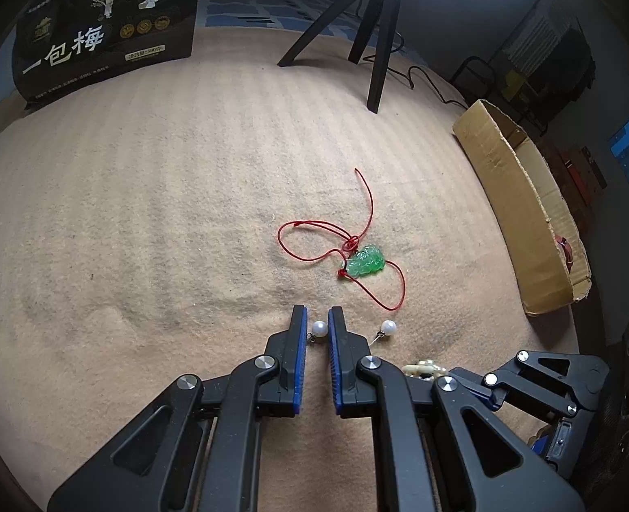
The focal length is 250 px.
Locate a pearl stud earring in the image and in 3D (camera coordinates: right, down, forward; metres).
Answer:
(319, 329), at (0.002, 0.037, 0.125)

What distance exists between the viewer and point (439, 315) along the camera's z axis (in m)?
0.151

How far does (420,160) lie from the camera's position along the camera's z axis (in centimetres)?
21.6

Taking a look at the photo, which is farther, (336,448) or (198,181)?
(198,181)

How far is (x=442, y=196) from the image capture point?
20.3 cm

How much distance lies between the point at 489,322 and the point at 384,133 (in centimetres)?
19.6

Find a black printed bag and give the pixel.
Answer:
(103, 42)

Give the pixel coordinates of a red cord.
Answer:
(352,243)

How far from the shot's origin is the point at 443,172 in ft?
0.724

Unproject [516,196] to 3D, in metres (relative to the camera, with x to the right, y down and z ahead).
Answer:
(0.205, -0.059, 0.188)

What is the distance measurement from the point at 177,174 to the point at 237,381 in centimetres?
12.9

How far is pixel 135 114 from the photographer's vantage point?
0.466 feet

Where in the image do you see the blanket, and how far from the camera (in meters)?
(152, 237), 0.116 meters

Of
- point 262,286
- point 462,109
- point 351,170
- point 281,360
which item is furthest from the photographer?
point 462,109

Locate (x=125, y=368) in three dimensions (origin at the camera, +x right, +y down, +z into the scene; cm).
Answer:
(-9.3, 5.6, 8.8)

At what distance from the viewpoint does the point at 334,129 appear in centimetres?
19.4

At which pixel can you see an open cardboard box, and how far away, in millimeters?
(518, 221), 191 millimeters

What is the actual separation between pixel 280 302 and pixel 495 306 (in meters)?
0.182

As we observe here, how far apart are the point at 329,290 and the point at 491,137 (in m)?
0.247

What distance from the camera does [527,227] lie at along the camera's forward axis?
0.591 feet

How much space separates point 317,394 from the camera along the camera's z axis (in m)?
0.112

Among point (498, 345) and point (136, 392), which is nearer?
point (136, 392)
